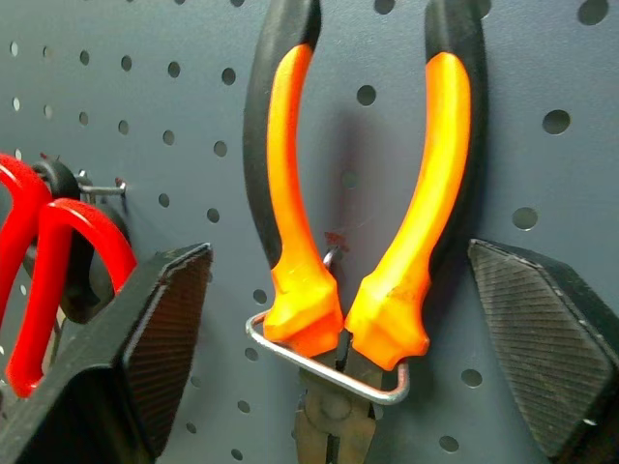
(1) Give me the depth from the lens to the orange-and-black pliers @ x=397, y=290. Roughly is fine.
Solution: 4 in
